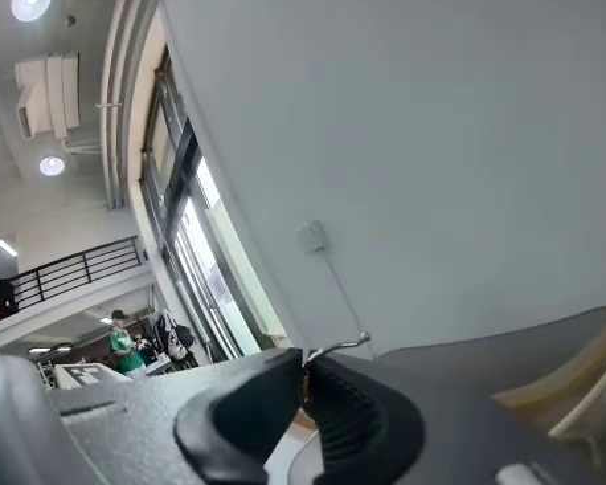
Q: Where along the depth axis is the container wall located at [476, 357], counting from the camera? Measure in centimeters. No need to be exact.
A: 21 centimeters.
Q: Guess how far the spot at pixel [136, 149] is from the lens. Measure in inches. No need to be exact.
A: 122 inches.
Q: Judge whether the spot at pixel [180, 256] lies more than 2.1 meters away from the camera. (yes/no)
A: Yes.
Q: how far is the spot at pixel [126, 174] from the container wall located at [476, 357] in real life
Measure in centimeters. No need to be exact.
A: 554 centimeters.
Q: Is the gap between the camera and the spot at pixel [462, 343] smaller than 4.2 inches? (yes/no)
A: No.
